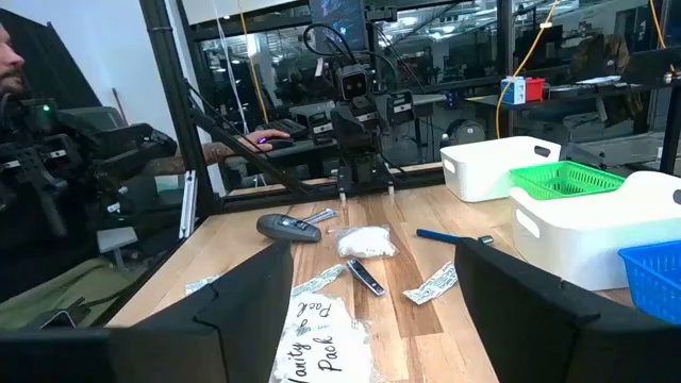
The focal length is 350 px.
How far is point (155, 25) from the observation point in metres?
0.639

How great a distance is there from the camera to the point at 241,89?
3.512 m

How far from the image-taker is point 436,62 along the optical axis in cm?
337.1

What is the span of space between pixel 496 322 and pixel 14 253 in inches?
33.09

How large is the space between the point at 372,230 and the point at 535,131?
2755mm

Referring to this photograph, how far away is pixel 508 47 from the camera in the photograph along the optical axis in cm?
323.4

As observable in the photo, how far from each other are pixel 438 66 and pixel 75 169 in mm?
3273

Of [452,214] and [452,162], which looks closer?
[452,214]

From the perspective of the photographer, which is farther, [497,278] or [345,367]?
[345,367]

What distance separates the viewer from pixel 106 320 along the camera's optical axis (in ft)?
1.398

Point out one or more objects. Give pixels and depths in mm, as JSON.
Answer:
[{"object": "printed sachet", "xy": [314, 340], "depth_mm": 299}]

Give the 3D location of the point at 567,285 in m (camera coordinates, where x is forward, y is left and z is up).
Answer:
(0.072, -0.047, -0.020)

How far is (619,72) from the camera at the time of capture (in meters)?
2.583

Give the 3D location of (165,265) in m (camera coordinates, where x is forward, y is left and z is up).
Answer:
(0.559, 0.298, -0.121)

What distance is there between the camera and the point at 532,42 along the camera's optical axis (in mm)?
3238

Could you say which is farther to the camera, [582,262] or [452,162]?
[452,162]

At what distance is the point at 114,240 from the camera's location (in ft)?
2.617

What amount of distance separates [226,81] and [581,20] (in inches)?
136.34
